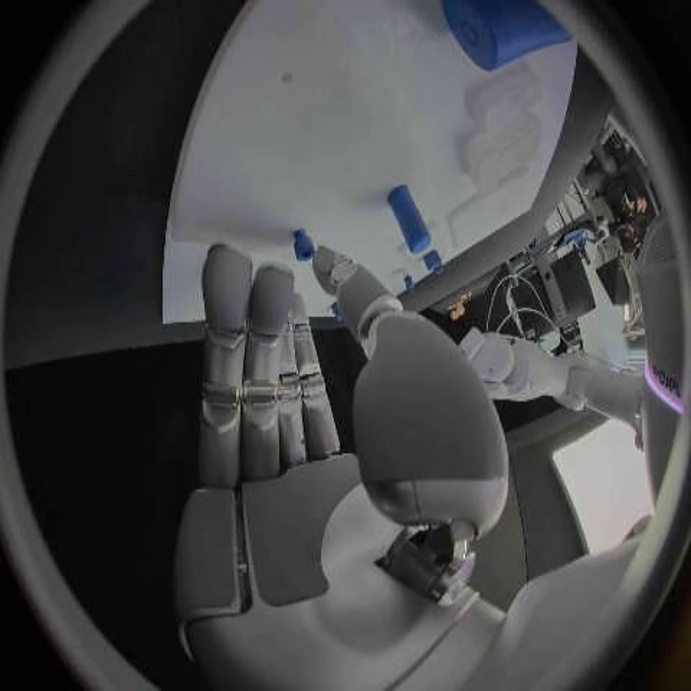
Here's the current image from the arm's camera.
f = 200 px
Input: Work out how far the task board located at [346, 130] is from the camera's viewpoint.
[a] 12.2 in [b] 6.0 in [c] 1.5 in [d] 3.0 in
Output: d
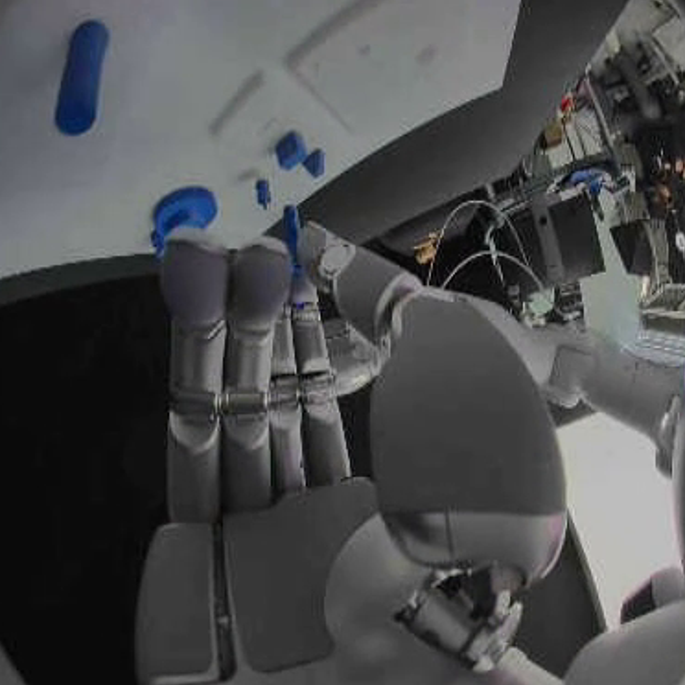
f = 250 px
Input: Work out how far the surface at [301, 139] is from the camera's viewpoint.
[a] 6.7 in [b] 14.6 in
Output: a
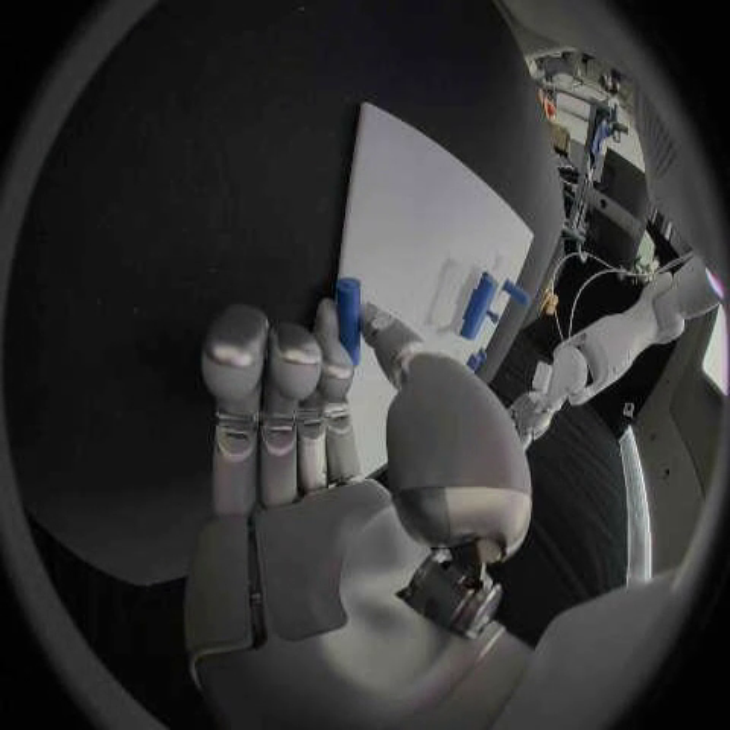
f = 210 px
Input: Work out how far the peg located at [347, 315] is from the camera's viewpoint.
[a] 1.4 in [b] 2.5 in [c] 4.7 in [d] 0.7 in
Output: c
